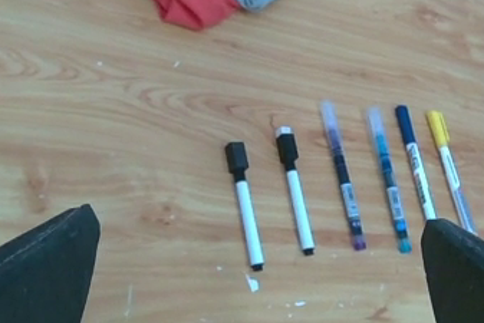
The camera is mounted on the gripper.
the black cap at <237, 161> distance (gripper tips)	0.296 m.
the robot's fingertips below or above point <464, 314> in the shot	Above.
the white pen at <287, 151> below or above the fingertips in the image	Above.
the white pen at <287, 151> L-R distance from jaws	Right: 0.019 m.
